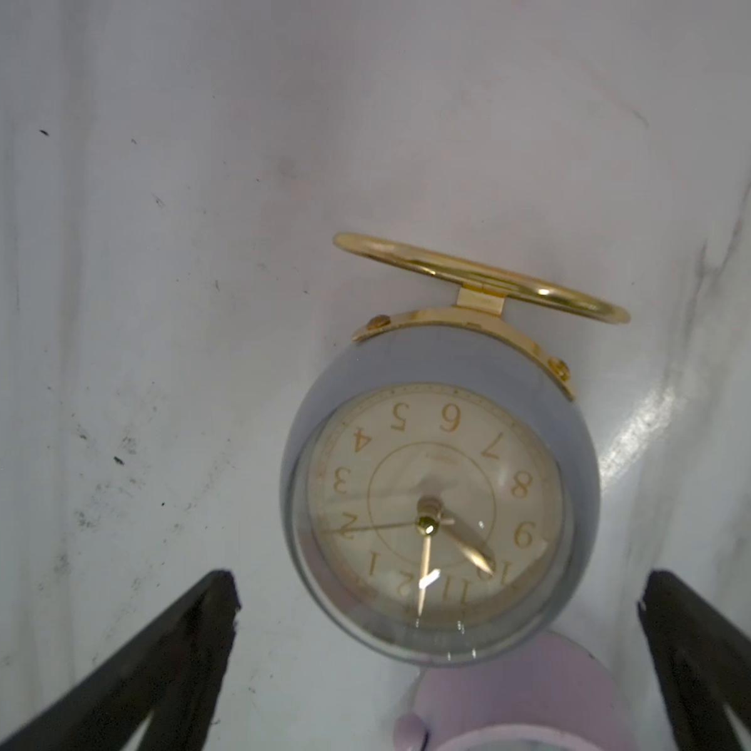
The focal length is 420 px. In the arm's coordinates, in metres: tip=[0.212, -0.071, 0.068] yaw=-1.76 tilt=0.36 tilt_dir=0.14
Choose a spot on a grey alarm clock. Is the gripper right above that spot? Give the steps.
Grey alarm clock: pixel (435, 495)
Going straight down, the gripper lands at: (446, 565)
Offset right in the image ≈ -0.002 m
Offset up in the image ≈ 0.018 m
Image right, in the arm's axes = (cos(yaw), sin(yaw)) = (cos(-1.76), sin(-1.76)) = (-0.188, -0.982)
Image up, in the arm's axes = (-sin(yaw), cos(yaw)) = (0.982, -0.188)
Move = offset right × image right + offset up × image up = -0.002 × (-0.188, -0.982) + 0.018 × (0.982, -0.188) = (0.018, -0.001) m
Target = tip + move = (0.212, -0.071) + (0.018, -0.001) = (0.230, -0.072) m
Length of the move = √(0.018² + (-0.001)²) = 0.018 m
Lined up (within 0.02 m)? 0.018 < 0.02, so yes
